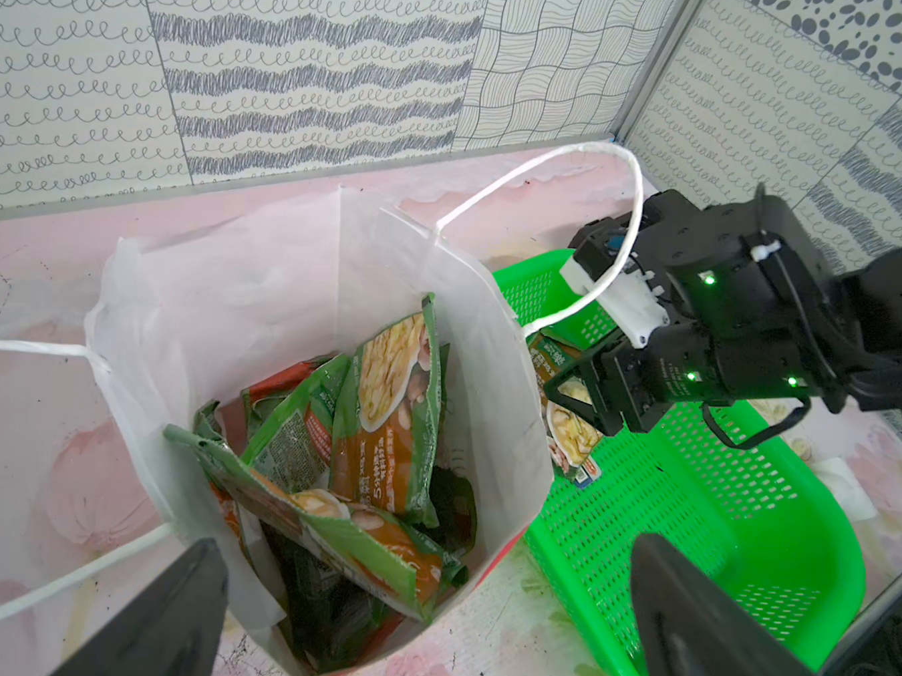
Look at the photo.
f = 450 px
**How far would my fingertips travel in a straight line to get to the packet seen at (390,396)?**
7.7 inches

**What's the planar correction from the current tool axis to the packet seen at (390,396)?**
left by 1.0 inches and down by 3.6 inches

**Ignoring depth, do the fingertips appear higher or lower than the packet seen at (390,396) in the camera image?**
lower

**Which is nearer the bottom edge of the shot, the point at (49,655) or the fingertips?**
the point at (49,655)

